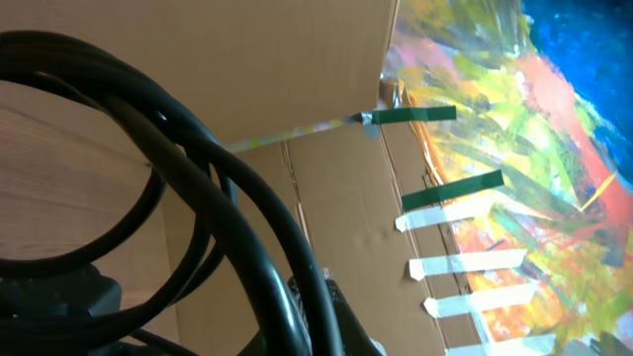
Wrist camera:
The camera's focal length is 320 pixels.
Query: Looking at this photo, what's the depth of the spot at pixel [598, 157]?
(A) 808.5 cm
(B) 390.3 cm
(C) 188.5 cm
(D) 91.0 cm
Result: (D) 91.0 cm
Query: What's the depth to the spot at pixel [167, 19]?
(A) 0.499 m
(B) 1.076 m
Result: (A) 0.499 m
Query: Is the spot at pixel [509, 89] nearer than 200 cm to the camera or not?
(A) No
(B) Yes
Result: (B) Yes
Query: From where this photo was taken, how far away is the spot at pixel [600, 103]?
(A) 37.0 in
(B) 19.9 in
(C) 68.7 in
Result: (A) 37.0 in
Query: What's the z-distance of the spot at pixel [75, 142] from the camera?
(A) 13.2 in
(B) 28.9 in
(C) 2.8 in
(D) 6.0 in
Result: (B) 28.9 in
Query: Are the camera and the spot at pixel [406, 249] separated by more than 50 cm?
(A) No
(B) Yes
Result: (B) Yes
